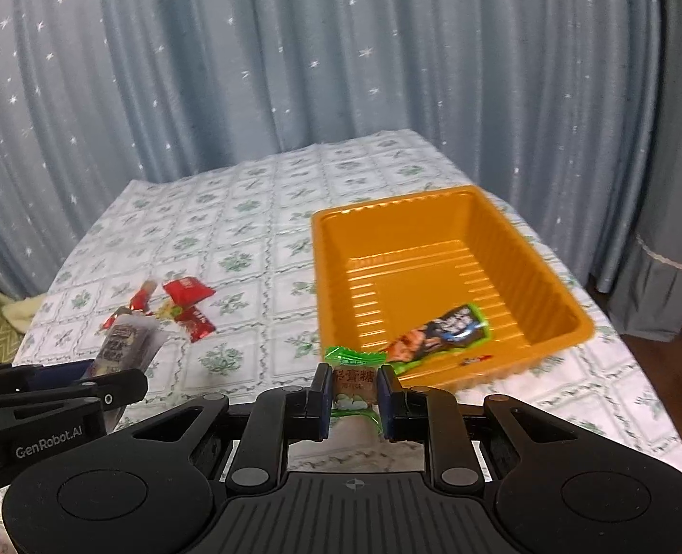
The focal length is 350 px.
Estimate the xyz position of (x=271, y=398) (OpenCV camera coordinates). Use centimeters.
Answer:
(-1.8, 3.2, 8.9)

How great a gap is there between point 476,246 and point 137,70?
899 millimetres

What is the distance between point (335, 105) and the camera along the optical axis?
87.3 cm

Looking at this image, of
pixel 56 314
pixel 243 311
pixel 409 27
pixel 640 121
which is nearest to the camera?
pixel 243 311

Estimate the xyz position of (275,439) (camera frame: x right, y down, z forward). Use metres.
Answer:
(-0.014, 0.034, 0.069)

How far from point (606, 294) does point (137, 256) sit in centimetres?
167.2

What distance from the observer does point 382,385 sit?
0.117 meters

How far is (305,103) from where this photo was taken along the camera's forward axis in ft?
2.806

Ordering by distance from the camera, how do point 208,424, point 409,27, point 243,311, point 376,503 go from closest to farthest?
point 376,503
point 208,424
point 243,311
point 409,27

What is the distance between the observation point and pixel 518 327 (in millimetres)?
329

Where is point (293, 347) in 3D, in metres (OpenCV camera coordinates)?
(-0.049, 0.073, 0.365)

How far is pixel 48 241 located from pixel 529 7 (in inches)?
65.98

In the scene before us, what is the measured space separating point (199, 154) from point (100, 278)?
20.01 inches

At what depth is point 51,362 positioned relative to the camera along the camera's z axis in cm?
39.6

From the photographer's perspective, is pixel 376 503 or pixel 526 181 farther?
pixel 526 181

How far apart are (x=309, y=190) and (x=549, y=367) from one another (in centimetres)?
49.8

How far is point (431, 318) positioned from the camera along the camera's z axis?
1.201 ft

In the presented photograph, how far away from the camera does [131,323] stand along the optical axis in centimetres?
20.0

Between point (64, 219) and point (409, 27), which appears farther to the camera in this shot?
point (64, 219)

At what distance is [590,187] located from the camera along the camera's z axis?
105.5 cm

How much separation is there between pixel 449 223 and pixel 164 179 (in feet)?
2.657

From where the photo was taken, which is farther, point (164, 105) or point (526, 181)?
point (526, 181)

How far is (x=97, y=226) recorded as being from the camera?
72.9cm
